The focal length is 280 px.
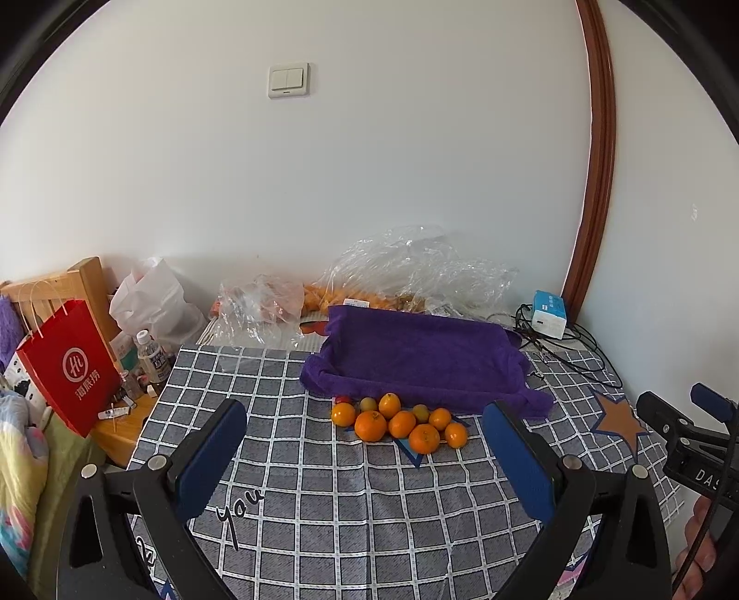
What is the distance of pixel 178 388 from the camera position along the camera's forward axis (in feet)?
1.280

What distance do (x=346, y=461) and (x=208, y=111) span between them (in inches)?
29.46

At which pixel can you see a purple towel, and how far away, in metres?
[425, 356], 0.504 metres

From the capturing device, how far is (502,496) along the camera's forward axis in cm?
27.1

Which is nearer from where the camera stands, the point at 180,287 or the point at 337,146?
the point at 337,146

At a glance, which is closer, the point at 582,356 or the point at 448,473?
the point at 448,473

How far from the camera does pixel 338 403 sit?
0.391 meters

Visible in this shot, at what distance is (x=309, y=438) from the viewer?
0.348 m

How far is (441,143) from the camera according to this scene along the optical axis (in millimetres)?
520

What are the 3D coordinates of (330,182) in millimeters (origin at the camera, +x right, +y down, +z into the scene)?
(-73, -300, 563)

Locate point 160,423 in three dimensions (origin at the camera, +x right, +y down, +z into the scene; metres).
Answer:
(-0.305, 0.155, 0.324)

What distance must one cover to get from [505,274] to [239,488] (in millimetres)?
615

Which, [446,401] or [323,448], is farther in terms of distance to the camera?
[446,401]

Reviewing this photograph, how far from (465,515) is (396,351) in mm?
314

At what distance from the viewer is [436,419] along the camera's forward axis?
0.363m

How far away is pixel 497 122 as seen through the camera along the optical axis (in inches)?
19.01

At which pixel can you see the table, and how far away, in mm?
(324,531), 242 mm

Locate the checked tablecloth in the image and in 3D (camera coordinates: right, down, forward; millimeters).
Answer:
[277, 416], at (-124, 137, 378)

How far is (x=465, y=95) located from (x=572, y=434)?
2.291 ft

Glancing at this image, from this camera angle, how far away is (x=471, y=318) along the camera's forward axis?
587 millimetres
